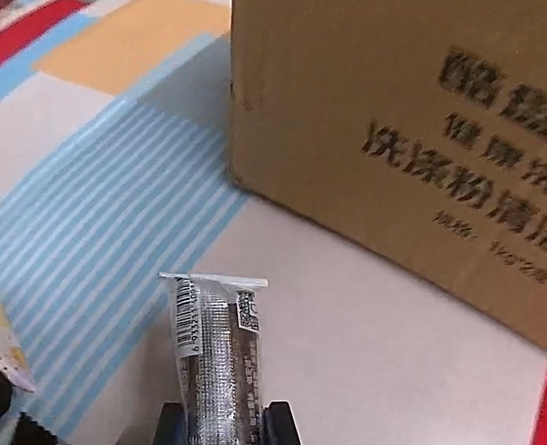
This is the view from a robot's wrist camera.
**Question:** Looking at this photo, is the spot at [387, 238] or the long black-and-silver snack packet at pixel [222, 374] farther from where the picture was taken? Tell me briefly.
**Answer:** I'd go with the spot at [387, 238].

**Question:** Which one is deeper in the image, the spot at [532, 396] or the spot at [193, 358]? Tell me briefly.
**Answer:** The spot at [532, 396] is further away.

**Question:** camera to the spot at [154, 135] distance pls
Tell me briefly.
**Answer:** 22.6 centimetres or so.

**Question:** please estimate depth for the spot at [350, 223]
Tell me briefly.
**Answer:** It's about 18.0 centimetres away.

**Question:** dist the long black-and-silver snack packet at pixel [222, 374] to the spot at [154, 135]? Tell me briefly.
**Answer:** Best guess: 15.1 centimetres.

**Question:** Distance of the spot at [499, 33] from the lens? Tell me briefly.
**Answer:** It's 10.1 centimetres away.

